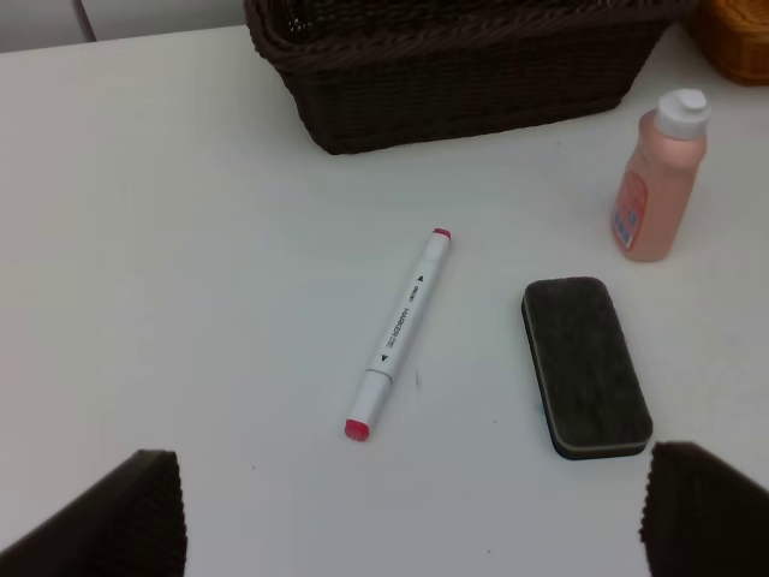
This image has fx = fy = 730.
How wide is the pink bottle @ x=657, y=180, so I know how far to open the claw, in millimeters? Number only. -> 40
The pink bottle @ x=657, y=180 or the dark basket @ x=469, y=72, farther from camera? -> dark basket
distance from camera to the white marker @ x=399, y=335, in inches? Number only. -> 17.6
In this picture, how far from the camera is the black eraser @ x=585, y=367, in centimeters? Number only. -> 42.3
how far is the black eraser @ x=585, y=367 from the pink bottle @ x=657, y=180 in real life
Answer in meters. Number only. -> 0.117
